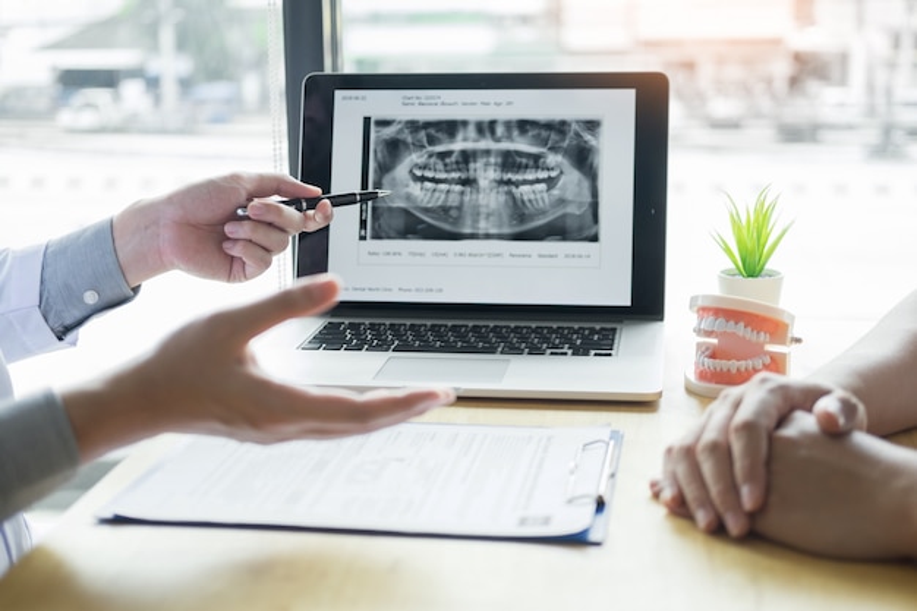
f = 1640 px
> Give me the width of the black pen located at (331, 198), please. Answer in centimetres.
1.0 cm wide.
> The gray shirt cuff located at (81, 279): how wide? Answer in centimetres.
10.1 cm or so.
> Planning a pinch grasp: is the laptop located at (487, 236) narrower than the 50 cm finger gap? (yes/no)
Yes
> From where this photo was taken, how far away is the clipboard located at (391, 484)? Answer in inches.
Approximately 41.3 in.
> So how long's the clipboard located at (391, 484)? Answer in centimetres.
It's 33.2 cm long.
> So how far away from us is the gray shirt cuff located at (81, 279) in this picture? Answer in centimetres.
I'd estimate 130.6 cm.
